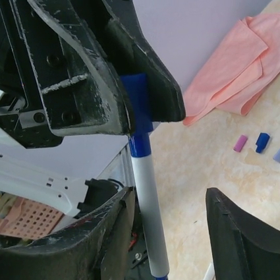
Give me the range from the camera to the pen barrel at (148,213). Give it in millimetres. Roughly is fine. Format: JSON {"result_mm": 116}
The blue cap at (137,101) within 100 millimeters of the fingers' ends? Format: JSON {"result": true}
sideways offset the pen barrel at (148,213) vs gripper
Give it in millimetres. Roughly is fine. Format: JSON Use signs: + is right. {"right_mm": -10}
